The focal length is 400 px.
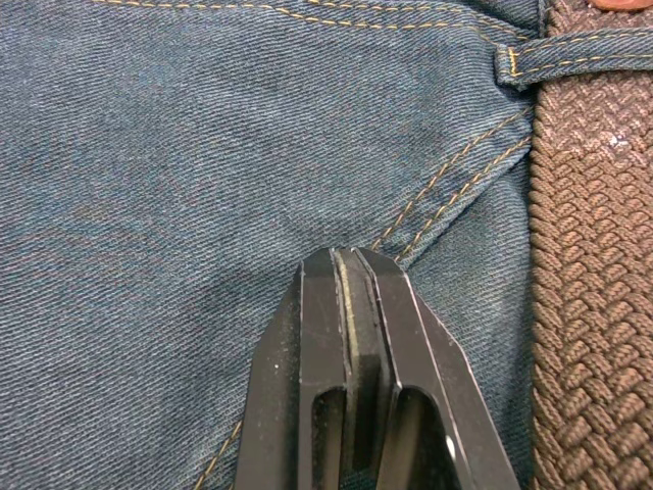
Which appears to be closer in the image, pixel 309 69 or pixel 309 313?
pixel 309 313

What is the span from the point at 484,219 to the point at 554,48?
5.1cm

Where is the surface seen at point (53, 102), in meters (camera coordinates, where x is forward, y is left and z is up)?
(0.104, 0.071, 0.038)

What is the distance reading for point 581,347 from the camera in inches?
2.98

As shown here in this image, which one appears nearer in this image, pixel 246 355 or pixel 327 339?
pixel 327 339

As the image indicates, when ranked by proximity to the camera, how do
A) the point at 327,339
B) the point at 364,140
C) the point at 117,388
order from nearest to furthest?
the point at 327,339 < the point at 117,388 < the point at 364,140

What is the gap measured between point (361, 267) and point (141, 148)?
0.216ft

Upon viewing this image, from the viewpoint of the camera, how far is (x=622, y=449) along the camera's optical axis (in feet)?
0.213

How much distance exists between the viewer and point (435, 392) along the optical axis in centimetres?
5.7

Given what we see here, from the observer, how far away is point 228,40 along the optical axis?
0.355ft

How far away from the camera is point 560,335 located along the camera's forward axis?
79 mm

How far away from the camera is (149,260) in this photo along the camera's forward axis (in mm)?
94

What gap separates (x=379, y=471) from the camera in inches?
2.57

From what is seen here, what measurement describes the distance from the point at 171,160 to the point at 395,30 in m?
0.072

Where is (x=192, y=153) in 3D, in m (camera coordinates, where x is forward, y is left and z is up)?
(0.101, 0.033, 0.023)

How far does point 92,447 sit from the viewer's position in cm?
7.9

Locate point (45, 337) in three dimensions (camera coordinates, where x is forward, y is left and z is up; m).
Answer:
(0.086, 0.061, -0.020)

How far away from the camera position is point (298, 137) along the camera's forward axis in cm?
10.6

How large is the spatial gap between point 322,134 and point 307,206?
0.021 meters

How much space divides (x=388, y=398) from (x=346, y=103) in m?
0.079

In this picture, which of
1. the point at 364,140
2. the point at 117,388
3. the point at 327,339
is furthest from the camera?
the point at 364,140

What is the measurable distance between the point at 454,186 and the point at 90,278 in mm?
89
